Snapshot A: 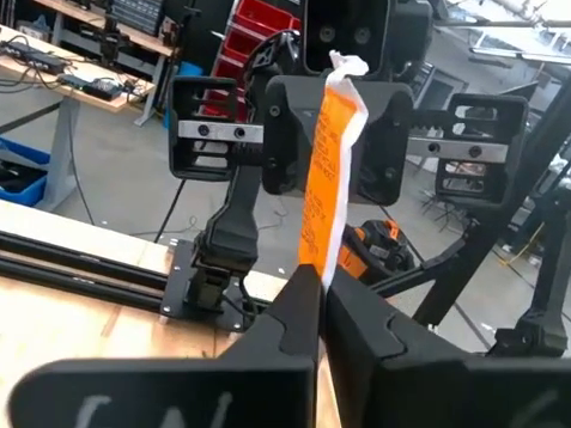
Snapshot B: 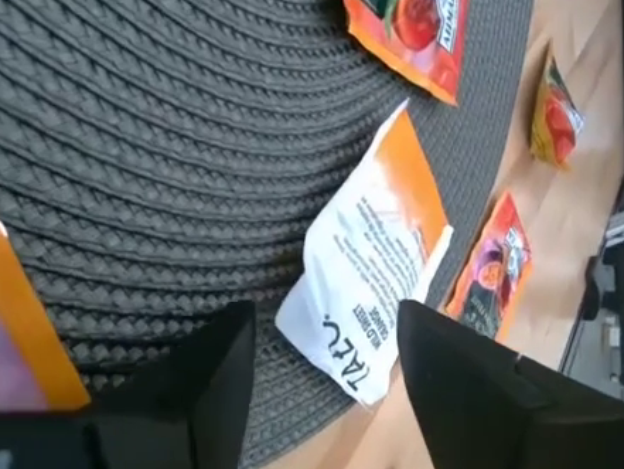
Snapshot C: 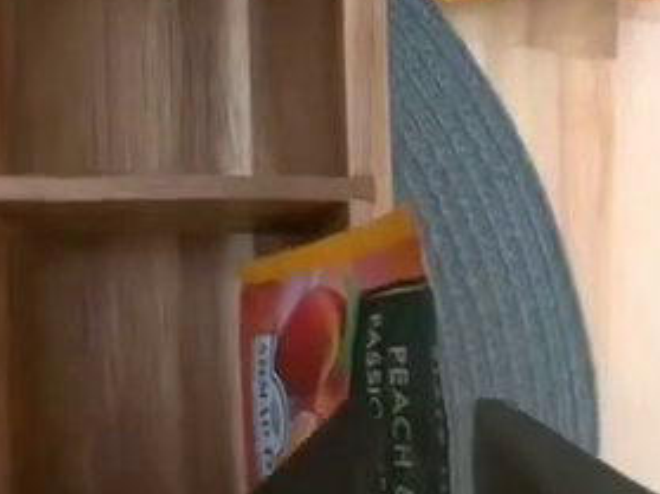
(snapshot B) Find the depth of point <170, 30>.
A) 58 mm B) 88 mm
B

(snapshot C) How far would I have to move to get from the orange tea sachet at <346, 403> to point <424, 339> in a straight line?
15 mm

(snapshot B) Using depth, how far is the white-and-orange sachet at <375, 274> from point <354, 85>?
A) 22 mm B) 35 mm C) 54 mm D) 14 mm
C

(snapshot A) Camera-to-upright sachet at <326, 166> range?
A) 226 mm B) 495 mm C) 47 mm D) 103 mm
D

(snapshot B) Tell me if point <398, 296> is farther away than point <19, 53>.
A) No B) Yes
B

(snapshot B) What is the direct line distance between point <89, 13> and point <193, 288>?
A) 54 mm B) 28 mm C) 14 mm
A

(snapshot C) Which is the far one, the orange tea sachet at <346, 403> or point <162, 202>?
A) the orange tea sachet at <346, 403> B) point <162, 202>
B

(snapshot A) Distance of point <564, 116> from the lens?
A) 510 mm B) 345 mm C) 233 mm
A

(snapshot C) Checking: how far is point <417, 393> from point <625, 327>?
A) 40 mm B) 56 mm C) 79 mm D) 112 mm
D

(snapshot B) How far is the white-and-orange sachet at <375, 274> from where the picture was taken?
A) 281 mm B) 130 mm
B

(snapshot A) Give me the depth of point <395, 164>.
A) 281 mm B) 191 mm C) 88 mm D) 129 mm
B

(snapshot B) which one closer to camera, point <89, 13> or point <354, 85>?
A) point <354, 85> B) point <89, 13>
B

